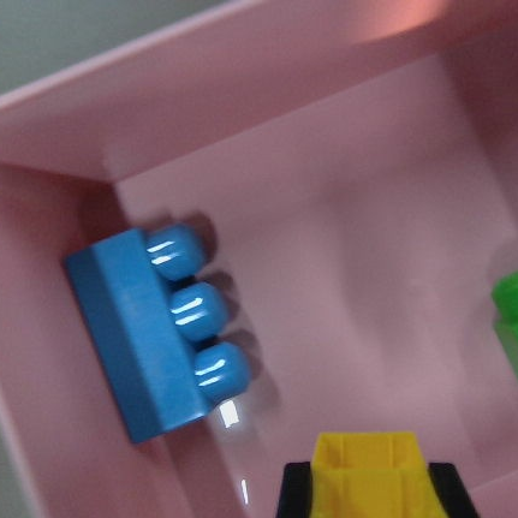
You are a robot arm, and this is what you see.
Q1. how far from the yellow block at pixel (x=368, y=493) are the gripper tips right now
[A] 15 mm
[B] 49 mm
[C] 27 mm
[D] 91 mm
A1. C

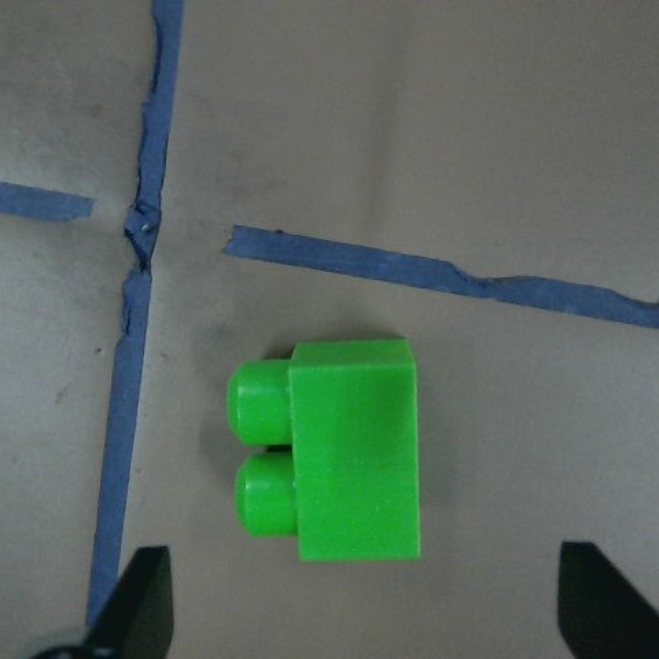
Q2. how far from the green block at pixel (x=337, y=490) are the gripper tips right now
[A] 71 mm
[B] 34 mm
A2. B

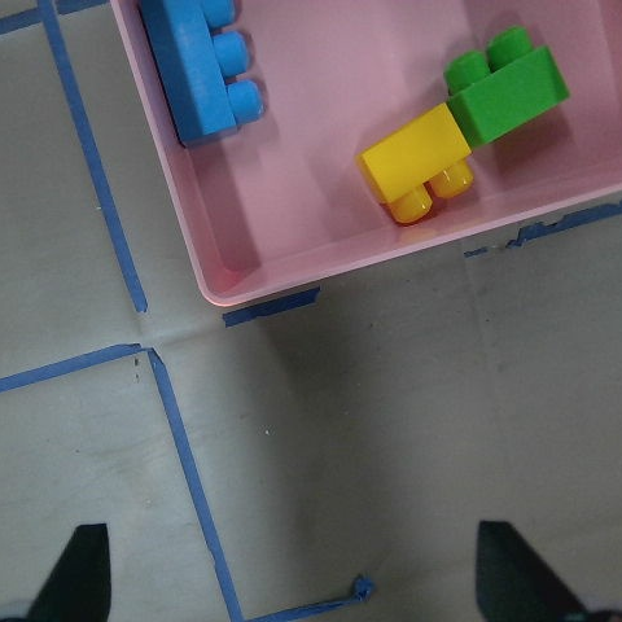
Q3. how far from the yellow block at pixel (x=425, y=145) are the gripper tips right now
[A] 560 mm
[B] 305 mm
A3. B

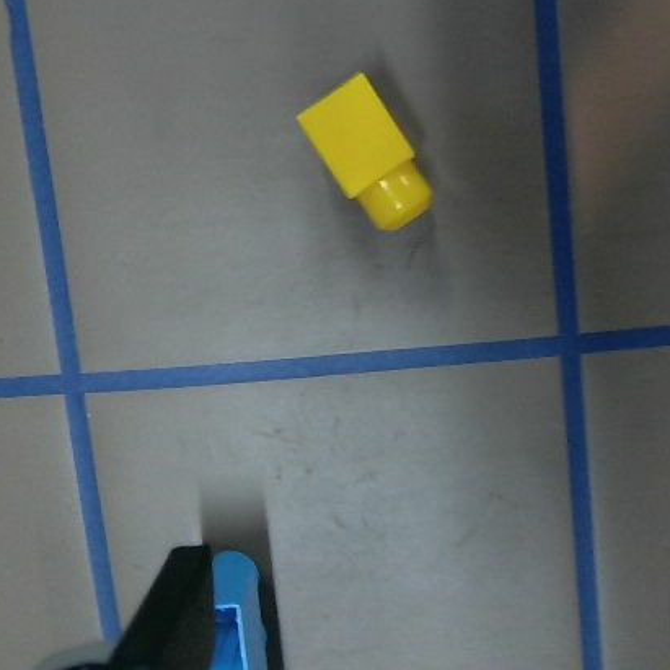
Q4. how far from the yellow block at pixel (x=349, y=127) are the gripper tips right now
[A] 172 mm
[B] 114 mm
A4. A

